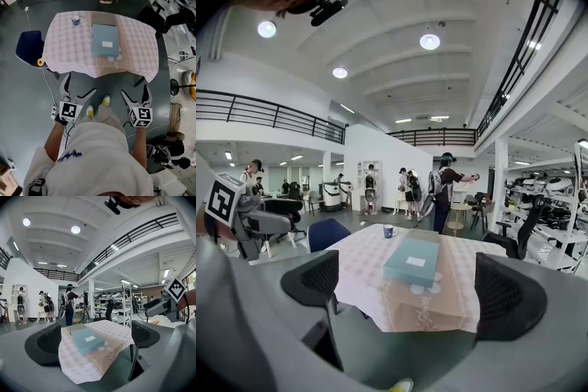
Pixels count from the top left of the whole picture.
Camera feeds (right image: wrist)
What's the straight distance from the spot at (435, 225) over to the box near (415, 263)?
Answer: I'd say 171.3 centimeters.
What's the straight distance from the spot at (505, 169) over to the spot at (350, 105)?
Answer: I'd say 701.5 centimeters.
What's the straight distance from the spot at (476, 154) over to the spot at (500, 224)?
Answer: I'd say 388.6 centimeters.
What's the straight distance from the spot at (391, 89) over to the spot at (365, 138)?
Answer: I'd say 346.7 centimeters.
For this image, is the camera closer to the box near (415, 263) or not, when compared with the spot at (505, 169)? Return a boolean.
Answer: True
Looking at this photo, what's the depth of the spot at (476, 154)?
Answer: 389.1 centimeters or so.
